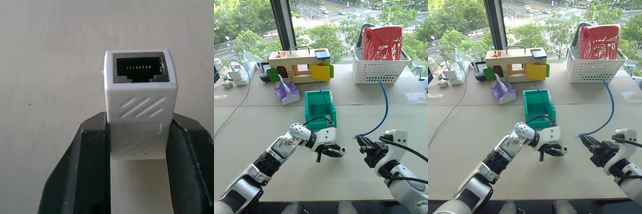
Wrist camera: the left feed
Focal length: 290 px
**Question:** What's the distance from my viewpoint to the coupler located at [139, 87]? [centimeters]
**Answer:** 8.2

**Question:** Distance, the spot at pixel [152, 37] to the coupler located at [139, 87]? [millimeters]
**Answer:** 55

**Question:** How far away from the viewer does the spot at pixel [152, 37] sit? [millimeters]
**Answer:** 129

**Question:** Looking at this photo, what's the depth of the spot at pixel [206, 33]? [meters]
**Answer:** 0.131

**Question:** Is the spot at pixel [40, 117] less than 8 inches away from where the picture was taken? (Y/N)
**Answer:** Y.

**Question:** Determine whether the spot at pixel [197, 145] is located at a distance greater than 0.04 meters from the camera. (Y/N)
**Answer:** Y.

